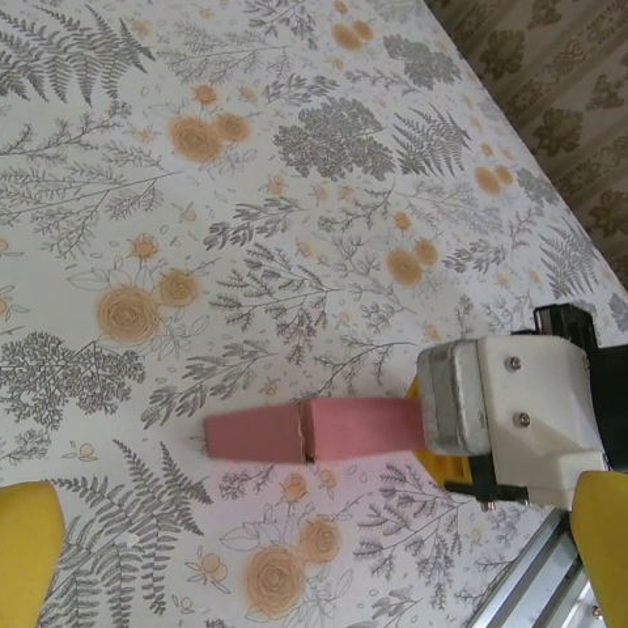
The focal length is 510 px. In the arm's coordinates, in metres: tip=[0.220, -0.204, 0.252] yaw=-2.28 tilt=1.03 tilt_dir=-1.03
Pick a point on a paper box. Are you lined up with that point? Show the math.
Paper box: at (275, 431)
Spot straight below the gripper: (113, 561)
Gap right in the image ≈ 0.055 m
Gap up in the image ≈ 0.056 m
Image right, in the arm's axes = (cos(yaw), sin(yaw)) = (cos(-2.28), sin(-2.28)) = (-0.651, -0.759)
Image up, in the arm's axes = (-sin(yaw), cos(yaw)) = (0.759, -0.651)
Move = gap right * image right + gap up * image up = 0.055 * (-0.651, -0.759) + 0.056 * (0.759, -0.651) = (0.007, -0.078) m
Goal = tip + move = (0.220, -0.204) + (0.007, -0.078) = (0.227, -0.282) m
Distance to move = sqrt(0.007^2 + (-0.078)^2) = 0.078 m
Lined up (within 0.02 m)? 0.078 >= 0.02, so no
